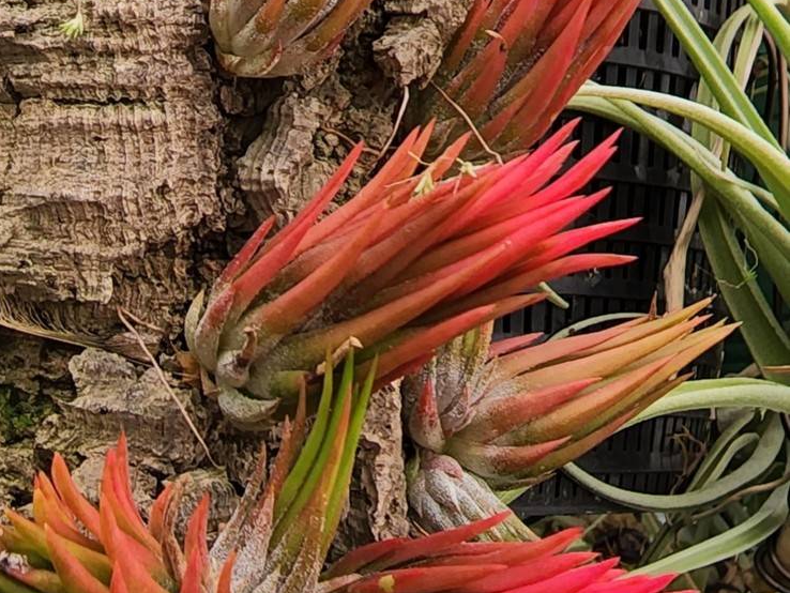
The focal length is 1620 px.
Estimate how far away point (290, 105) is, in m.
0.35
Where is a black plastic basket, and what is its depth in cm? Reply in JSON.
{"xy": [635, 153], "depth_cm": 46.7}
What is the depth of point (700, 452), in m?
0.48
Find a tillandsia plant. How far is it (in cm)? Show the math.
Location: (395, 268)
Edge pixels: (194, 354), (613, 150)
Span in the image = √((613 − 194)² + (354 − 150)²) = 466 px
True span ≈ 8.9 cm
Depth = focal length × true span ÷ span in the image = 1620 × 8.9 ÷ 466 = 30.9 cm
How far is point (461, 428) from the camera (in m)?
0.34
